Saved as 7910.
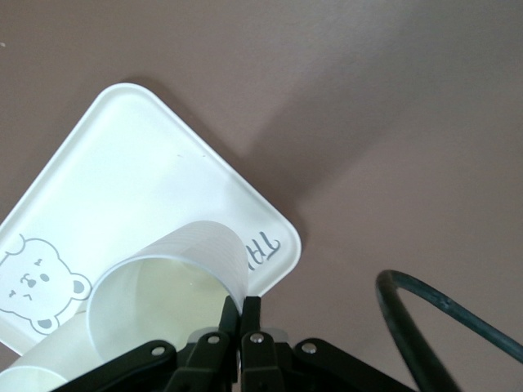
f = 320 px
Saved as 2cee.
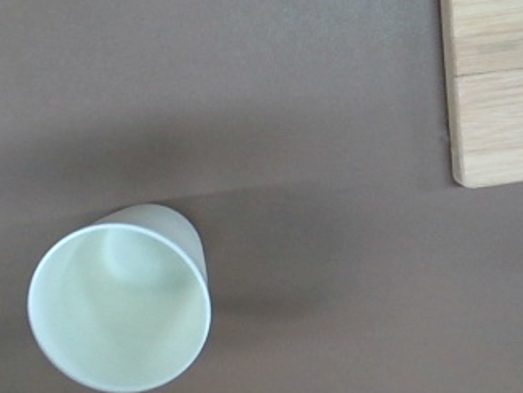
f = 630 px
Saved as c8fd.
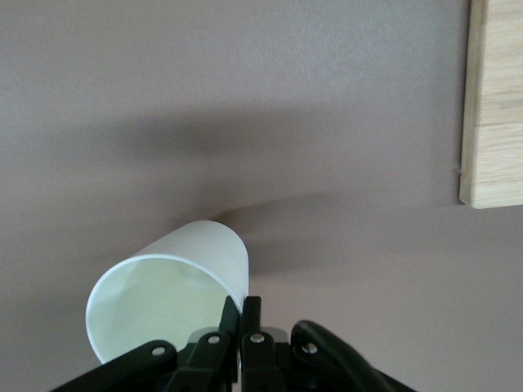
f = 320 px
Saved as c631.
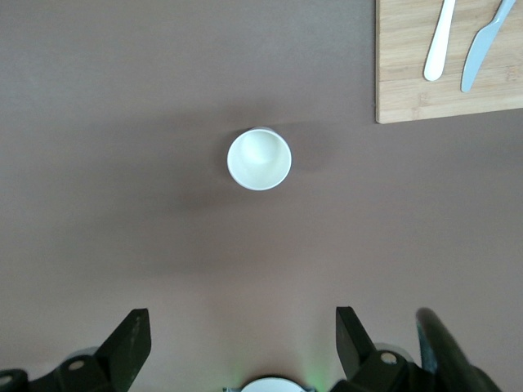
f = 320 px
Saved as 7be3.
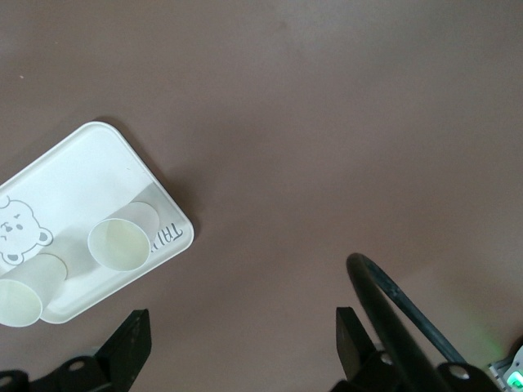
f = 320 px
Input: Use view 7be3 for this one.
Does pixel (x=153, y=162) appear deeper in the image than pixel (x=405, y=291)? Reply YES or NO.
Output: NO
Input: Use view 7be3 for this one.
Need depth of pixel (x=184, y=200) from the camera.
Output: 46.0 centimetres
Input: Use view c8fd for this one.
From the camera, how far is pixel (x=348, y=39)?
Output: 19.0 centimetres
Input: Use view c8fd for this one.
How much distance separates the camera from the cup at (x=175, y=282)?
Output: 21.8 centimetres
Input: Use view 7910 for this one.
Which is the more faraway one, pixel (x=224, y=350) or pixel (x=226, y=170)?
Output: pixel (x=226, y=170)
